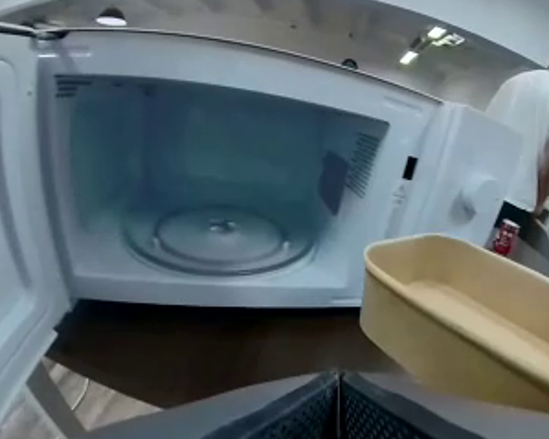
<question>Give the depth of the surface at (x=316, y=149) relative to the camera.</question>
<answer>Maybe 0.47 metres.</answer>
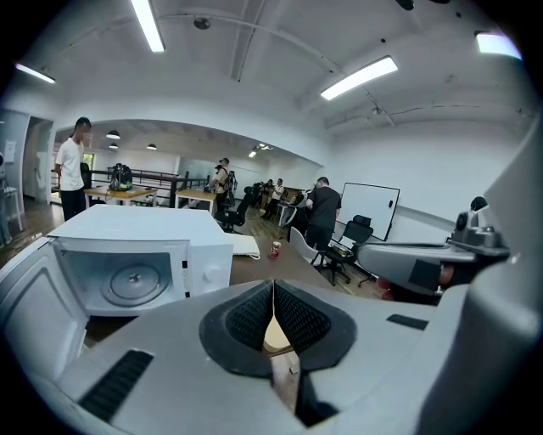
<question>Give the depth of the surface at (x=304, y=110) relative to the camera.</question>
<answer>Maybe 2.43 metres.</answer>
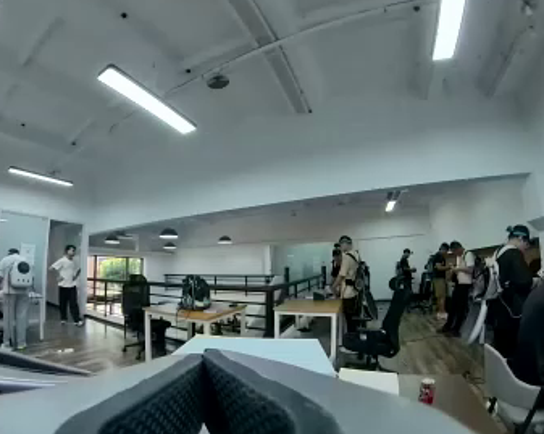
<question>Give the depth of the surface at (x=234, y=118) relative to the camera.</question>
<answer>Maybe 3.66 metres.</answer>
